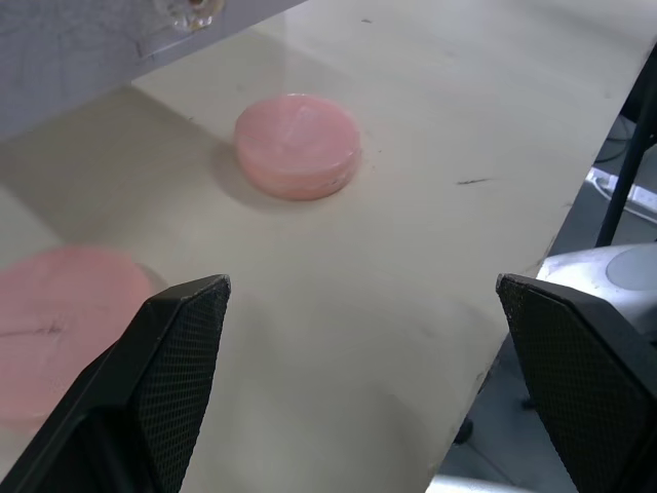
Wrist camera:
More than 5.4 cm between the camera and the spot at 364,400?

Yes

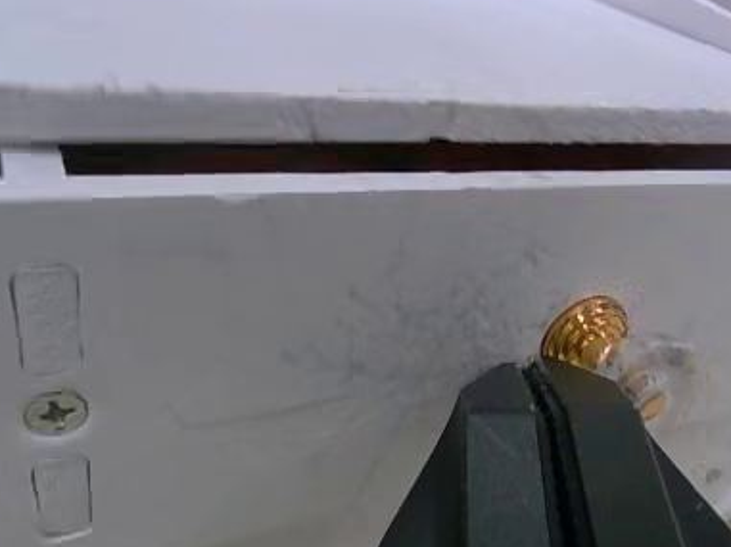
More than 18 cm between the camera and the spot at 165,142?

No

